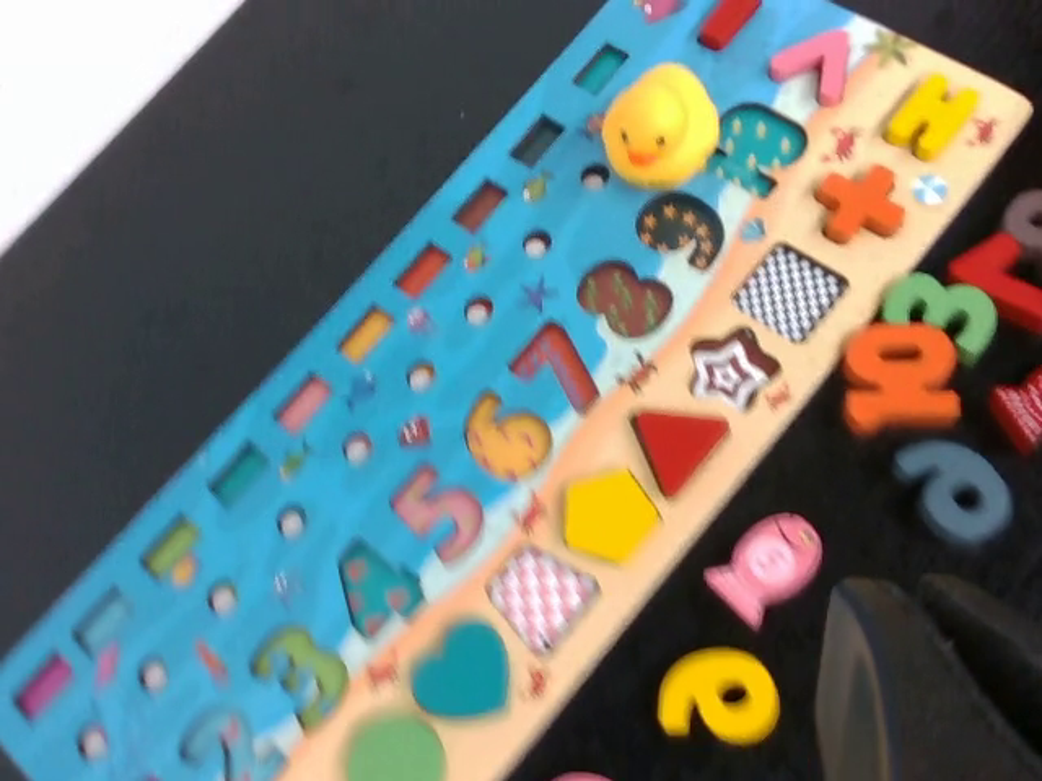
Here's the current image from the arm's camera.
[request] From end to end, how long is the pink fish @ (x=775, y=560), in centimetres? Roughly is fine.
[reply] 4 cm
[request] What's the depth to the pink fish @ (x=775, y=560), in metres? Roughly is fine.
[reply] 0.35 m
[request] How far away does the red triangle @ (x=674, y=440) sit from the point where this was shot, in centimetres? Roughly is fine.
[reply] 37 cm
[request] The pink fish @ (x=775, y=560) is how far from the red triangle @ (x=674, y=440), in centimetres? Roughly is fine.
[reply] 6 cm
